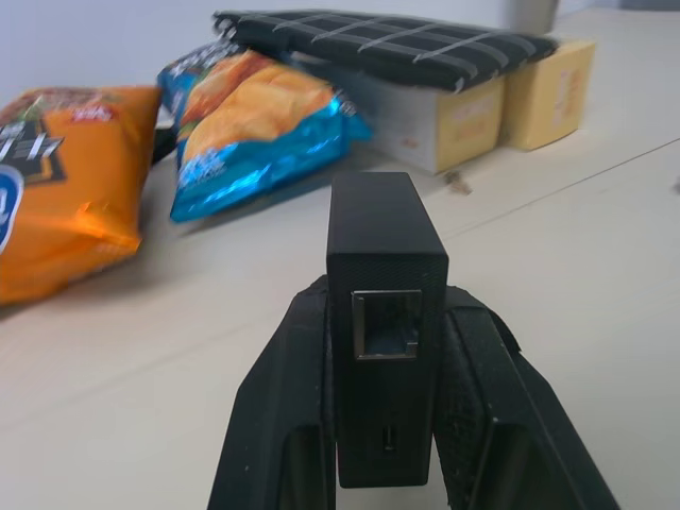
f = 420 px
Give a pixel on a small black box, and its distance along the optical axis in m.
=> (384, 266), 0.066 m
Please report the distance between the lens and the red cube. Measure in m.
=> no red cube visible
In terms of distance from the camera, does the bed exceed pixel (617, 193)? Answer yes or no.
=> not in view
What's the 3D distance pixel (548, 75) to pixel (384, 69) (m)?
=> 0.106 m
